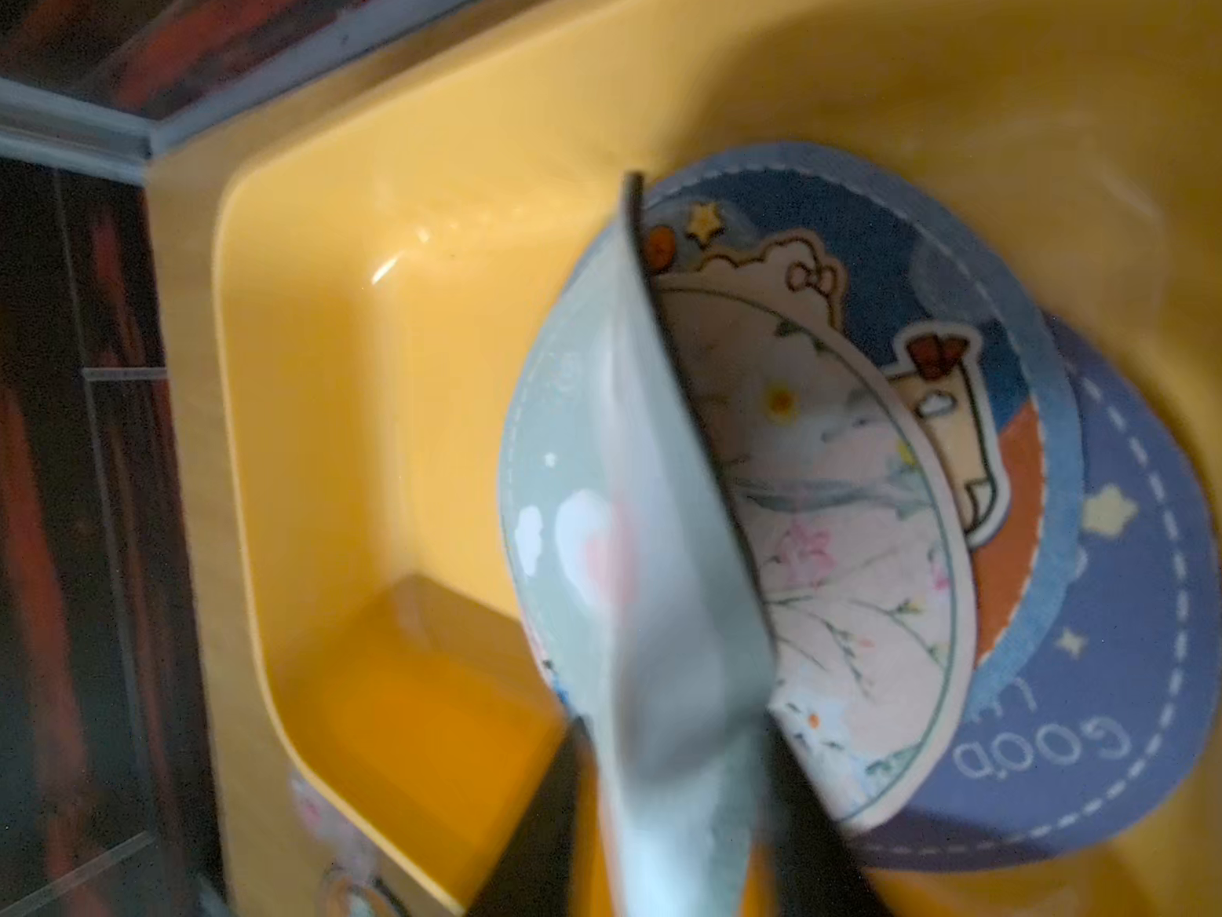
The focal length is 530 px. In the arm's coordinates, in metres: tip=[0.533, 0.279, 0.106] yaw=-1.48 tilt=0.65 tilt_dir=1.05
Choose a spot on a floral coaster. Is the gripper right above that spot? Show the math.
Floral coaster: at (834, 547)
Going straight down, the gripper lands at: (787, 602)
Gap right in the picture ≈ 0.013 m
Gap up in the picture ≈ 0.018 m
Picture right, in the arm's axes = (cos(yaw), sin(yaw)) = (cos(-1.48), sin(-1.48)) = (0.091, -0.996)
Picture up, in the arm's axes = (-sin(yaw), cos(yaw)) = (0.996, 0.091)
Move = gap right × picture right + gap up × picture up = 0.013 × (0.091, -0.996) + 0.018 × (0.996, 0.091) = (0.019, -0.011) m
Target = tip + move = (0.533, 0.279) + (0.019, -0.011) = (0.552, 0.268) m
Length of the move = √(0.019² + (-0.011)²) = 0.022 m
Lined up (within 0.02 m)? 0.022 ≥ 0.02, so no
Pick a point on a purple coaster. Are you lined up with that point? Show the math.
Purple coaster: at (1118, 628)
Going straight down, the gripper lands at: (787, 602)
Gap right in the picture ≈ 0.076 m
Gap up in the picture ≈ 0.007 m (as if seen from straight overhead; perspective puts the point's pixel below the landing spot)
Picture right, in the arm's axes = (cos(yaw), sin(yaw)) = (cos(-1.48), sin(-1.48)) = (0.091, -0.996)
Picture up, in the arm's axes = (-sin(yaw), cos(yaw)) = (0.996, 0.091)
Move = gap right × picture right + gap up × picture up = 0.076 × (0.091, -0.996) + 0.007 × (0.996, 0.091) = (0.014, -0.075) m
Target = tip + move = (0.533, 0.279) + (0.014, -0.075) = (0.547, 0.204) m
Length of the move = √(0.014² + (-0.075)²) = 0.076 m
Lined up (within 0.02 m)? 0.076 ≥ 0.02, so no
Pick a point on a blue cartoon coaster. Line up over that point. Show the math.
Blue cartoon coaster: at (925, 253)
Going straight down, the gripper lands at: (787, 602)
Gap right in the picture ≈ 0.032 m
Gap up in the picture ≈ 0.093 m
Picture right, in the arm's axes = (cos(yaw), sin(yaw)) = (cos(-1.48), sin(-1.48)) = (0.091, -0.996)
Picture up, in the arm's axes = (-sin(yaw), cos(yaw)) = (0.996, 0.091)
Move = gap right × picture right + gap up × picture up = 0.032 × (0.091, -0.996) + 0.093 × (0.996, 0.091) = (0.096, -0.023) m
Target = tip + move = (0.533, 0.279) + (0.096, -0.023) = (0.629, 0.256) m
Length of the move = √(0.096² + (-0.023)²) = 0.099 m
Already lined up (within 0.02 m)? 0.099 ≥ 0.02, so no
